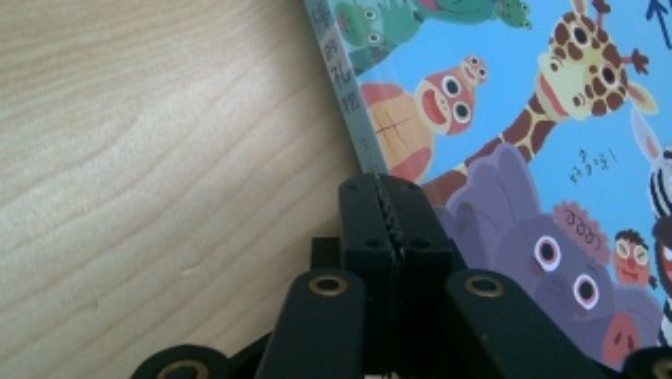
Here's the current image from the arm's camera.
[request] Estimate the camera's range to the spot at pixel <664, 151>.
[a] 0.8 inches [b] 5.7 inches [c] 3.0 inches [d] 1.6 inches
[reply] [b]
[request] Less than 1.8 inches from the camera: is that where the spot at pixel <189, 263> is?
[a] No [b] Yes
[reply] [a]
[request] Can you tell how far the spot at pixel <469, 92> is from the camera?
[a] 2.5 inches [b] 8.5 inches [c] 4.6 inches
[reply] [c]
[request] How far away does the spot at pixel <467, 221> sit from the point where this was shot?
[a] 2.8 inches [b] 4.3 inches [c] 1.2 inches [d] 1.8 inches
[reply] [b]
[request] Camera distance of the spot at pixel <121, 178>?
[a] 4.0 inches [b] 2.1 inches
[reply] [a]
